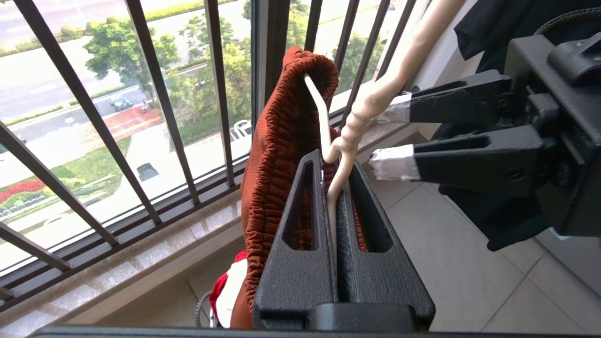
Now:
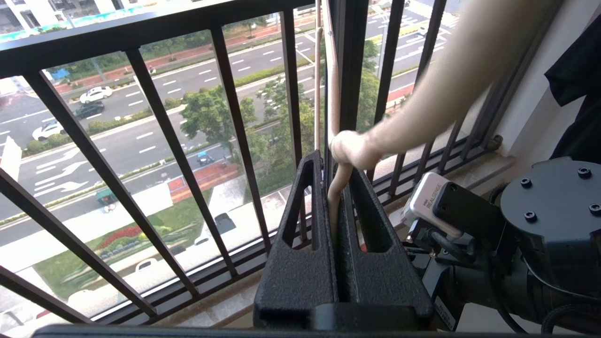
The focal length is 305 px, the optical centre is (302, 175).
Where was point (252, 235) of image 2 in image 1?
[176, 183]
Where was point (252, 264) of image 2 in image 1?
[178, 211]
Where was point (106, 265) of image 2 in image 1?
[4, 224]
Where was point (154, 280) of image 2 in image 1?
[64, 234]
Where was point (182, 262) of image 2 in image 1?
[97, 214]
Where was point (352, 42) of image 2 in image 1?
out of view
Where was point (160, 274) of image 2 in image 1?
[71, 228]
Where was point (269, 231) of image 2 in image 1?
[194, 178]
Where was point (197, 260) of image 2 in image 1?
[115, 210]
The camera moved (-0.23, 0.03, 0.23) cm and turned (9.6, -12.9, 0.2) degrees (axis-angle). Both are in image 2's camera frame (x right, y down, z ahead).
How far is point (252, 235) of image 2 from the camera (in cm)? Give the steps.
Same point in image 1: (176, 183)
Lens distortion: small
Without the rotation = (176, 183) rotated by (-9.6, 12.9, -0.2) degrees = (249, 233)
Shift in x = 249 - 252 = -3 px, too small to triangulate
Depth by eye: about 85.8 cm
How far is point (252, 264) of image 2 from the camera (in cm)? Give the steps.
Same point in image 1: (178, 211)
Lens distortion: small
Without the rotation = (178, 211) rotated by (-9.6, 12.9, -0.2) degrees = (250, 261)
Shift in y = 261 - 264 = -3 px, too small to triangulate
Depth by eye: about 84.4 cm
